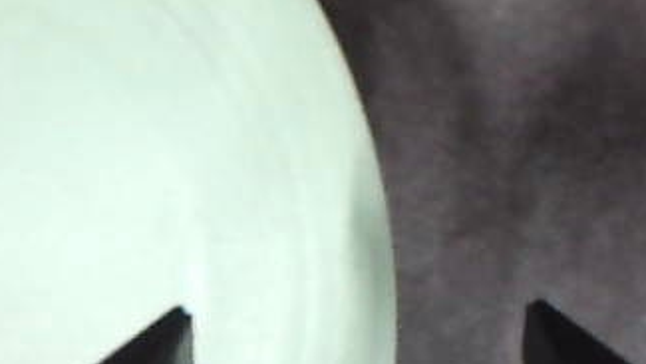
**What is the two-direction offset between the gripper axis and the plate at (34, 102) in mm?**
Relative to where the gripper currently aims, the plate at (34, 102) lies 65 mm left and 10 mm up.

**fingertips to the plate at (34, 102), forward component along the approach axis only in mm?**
The approach-axis offset between the TCP and the plate at (34, 102) is 66 mm.

